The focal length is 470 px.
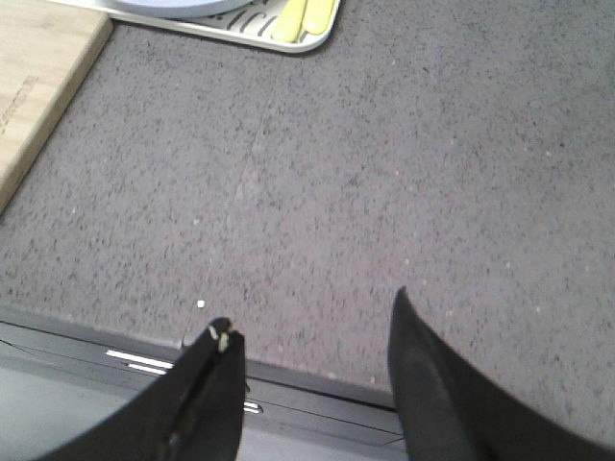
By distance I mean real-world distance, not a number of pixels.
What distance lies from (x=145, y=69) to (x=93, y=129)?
0.230 feet

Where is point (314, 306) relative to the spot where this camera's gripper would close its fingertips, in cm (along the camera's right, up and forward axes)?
(0.4, -2.5, 19.2)

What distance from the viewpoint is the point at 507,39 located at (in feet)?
1.393

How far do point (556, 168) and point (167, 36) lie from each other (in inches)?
13.42

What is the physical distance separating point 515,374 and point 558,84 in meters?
0.250

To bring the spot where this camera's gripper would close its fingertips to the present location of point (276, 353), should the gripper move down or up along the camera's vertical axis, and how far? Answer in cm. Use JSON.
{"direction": "down", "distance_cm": 5.2}

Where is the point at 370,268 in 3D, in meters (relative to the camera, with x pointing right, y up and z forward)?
(0.045, -0.033, 0.322)

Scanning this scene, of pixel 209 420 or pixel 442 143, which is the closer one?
pixel 209 420

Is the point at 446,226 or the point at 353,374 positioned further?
the point at 446,226

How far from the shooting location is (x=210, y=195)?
348 mm

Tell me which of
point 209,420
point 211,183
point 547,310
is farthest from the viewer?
point 211,183

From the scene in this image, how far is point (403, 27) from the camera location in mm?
430

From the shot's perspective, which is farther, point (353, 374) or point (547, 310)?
point (547, 310)

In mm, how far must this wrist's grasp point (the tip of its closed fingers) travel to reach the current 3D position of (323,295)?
197

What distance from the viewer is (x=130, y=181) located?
0.353 m

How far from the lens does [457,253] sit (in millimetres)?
328

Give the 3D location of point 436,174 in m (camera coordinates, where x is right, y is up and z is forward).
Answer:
(0.100, 0.034, 0.357)

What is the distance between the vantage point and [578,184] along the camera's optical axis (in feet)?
1.162

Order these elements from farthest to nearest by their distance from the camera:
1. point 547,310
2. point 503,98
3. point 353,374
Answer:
point 503,98, point 547,310, point 353,374

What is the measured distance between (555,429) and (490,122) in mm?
351

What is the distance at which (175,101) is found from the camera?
1.274 ft

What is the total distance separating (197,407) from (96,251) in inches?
11.04

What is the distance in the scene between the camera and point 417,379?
9.0 cm

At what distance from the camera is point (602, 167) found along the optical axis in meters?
0.361

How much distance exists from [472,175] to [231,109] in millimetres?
196

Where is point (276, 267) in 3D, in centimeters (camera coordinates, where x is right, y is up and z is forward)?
(-1.9, -3.3, 32.2)

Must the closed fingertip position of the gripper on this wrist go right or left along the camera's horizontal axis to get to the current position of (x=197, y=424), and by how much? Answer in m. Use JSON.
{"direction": "left", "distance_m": 0.020}
